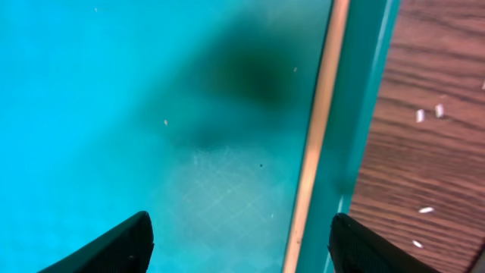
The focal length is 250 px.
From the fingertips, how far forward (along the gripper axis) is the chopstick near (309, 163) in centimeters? 3.4 centimeters
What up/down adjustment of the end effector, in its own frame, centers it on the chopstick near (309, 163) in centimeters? 0.8 centimeters up
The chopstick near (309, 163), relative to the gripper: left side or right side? right
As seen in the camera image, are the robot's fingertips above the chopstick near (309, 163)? no
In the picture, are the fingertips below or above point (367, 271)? above
